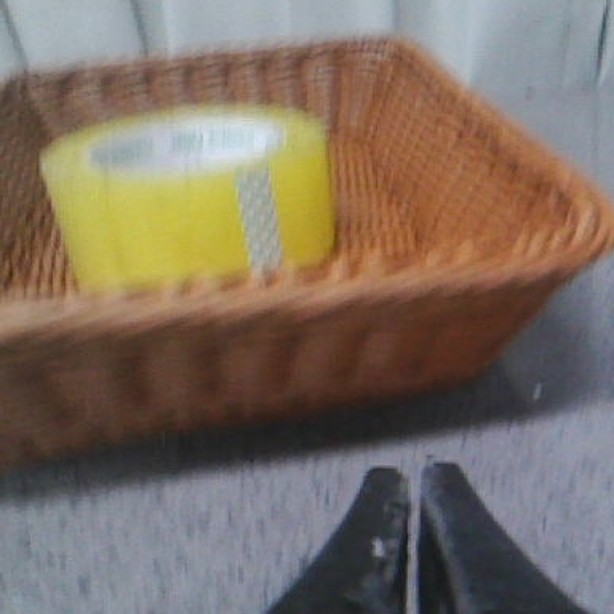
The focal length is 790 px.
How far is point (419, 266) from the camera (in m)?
0.20
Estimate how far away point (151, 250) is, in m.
0.29
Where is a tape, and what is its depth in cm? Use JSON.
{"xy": [181, 192], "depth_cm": 27.7}
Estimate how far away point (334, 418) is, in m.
0.26
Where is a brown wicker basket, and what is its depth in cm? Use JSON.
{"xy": [462, 223], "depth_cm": 31.7}
